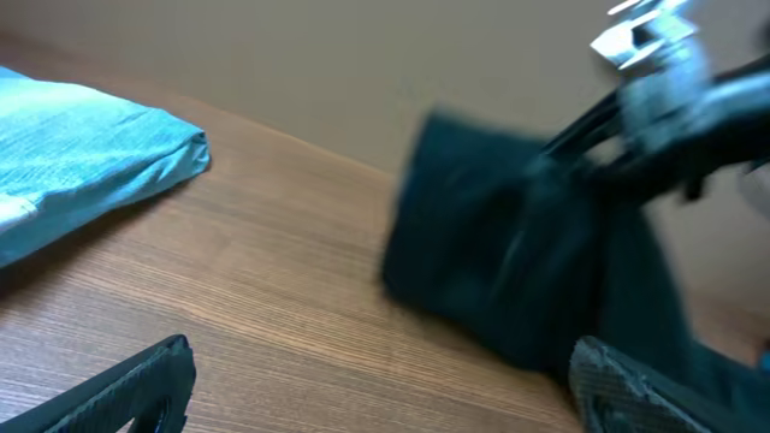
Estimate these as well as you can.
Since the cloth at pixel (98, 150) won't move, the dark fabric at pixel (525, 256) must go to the left in the image to meet it.
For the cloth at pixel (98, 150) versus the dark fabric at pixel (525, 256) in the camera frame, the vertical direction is up.
